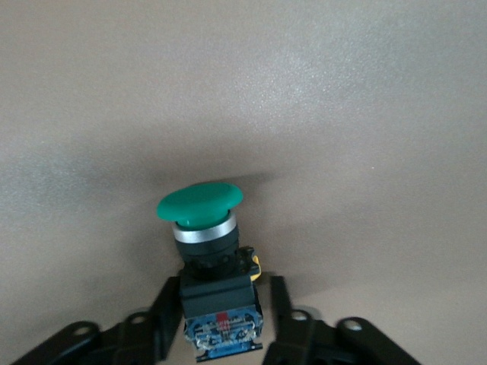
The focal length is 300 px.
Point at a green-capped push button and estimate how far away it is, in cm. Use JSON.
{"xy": [196, 207], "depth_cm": 12.6}
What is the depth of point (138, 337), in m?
0.103
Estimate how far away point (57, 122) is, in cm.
13.9
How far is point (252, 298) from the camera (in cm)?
13.3
